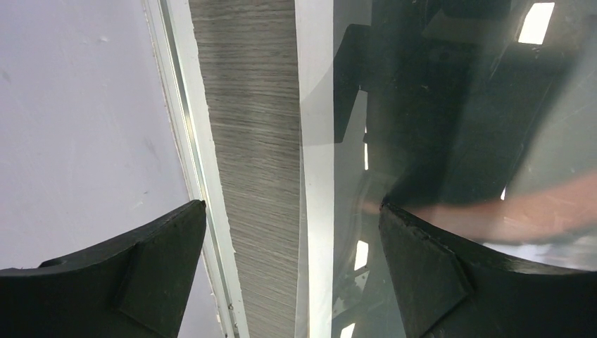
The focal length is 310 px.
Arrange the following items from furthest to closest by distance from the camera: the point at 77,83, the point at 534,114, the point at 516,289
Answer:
1. the point at 77,83
2. the point at 534,114
3. the point at 516,289

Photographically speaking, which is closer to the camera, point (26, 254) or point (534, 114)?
point (534, 114)

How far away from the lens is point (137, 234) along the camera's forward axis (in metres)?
0.099

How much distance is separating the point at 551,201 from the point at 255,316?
226mm

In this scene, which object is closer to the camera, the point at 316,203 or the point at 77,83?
the point at 316,203

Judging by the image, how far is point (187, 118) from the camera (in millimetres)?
211

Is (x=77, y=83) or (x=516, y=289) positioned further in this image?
(x=77, y=83)

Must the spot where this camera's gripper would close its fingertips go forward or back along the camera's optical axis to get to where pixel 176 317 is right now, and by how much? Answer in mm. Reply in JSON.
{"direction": "back", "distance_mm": 36}

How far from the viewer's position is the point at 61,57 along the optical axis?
18.0 centimetres

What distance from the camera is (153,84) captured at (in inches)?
9.60

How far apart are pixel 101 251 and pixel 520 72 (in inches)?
5.70

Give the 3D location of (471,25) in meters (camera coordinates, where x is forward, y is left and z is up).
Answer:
(0.104, -0.060, 0.050)

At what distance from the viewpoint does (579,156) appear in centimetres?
10.7

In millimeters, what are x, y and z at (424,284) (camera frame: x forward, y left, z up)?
(99, -42, -37)

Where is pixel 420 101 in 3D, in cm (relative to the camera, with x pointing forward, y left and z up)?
(12.2, -4.9, 2.8)

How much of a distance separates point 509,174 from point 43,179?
0.824 feet

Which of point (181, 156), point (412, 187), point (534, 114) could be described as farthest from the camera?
point (181, 156)

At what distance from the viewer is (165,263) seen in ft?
0.340

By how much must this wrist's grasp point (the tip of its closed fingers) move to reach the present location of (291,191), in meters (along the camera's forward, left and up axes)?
(0.028, 0.001, 0.006)

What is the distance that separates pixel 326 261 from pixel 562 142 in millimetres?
130

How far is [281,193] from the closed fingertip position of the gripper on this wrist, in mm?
33

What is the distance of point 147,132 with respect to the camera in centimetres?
24.9

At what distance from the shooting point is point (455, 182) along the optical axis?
0.430 feet

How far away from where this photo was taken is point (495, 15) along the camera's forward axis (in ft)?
0.327

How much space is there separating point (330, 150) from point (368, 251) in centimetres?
6.3

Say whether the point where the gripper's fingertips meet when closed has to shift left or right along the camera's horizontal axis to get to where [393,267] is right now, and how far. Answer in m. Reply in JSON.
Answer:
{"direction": "right", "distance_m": 0.044}

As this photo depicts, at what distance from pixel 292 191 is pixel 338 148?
0.142ft
